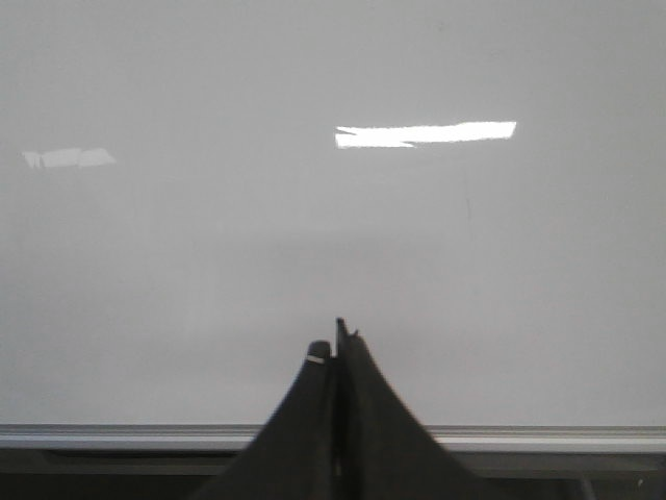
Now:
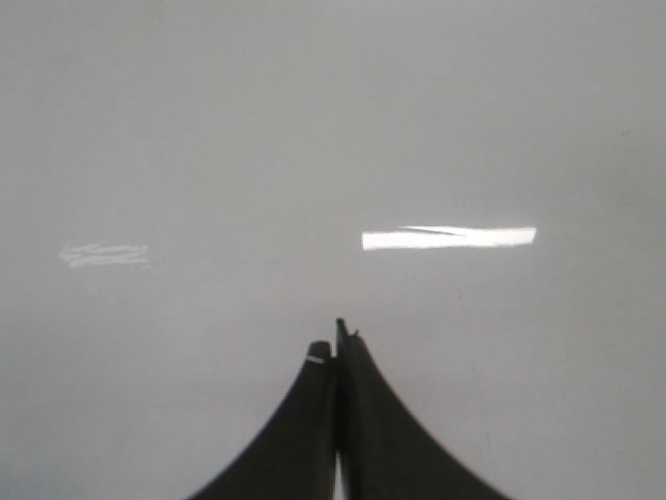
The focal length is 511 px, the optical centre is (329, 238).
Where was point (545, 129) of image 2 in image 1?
out of view
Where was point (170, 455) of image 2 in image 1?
[88, 247]
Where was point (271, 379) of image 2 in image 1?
[205, 150]
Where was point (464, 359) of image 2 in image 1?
[445, 112]
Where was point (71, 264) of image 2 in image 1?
out of view
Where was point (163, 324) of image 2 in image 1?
[64, 85]
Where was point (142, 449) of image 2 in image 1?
[53, 241]
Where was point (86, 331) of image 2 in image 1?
out of view
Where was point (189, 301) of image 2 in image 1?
[95, 54]
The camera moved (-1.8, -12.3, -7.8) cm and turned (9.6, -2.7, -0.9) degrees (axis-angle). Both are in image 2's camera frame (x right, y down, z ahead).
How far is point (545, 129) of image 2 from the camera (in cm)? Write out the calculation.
Match in image 1: out of view, so can't triangulate
Depth by eye ≈ 42.1 cm
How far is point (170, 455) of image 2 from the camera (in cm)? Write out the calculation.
Match in image 1: (88, 247)
Lens distortion: small
Corrected for the turn = (88, 247) rotated by (-9.6, 2.7, 0.9) degrees = (112, 329)
Parallax in y = 329 - 455 = -126 px
Pixels from centre = 329 - 238 = 91 px
Depth = (focal length * move down - pixels from centre * move ahead) / parallax = (511 * (-12.3) - 91 * (-7.8)) / (-126) = (-6285.3 - (-709.8)) / (-126) = -5575.5 / (-126) = 44.2 cm
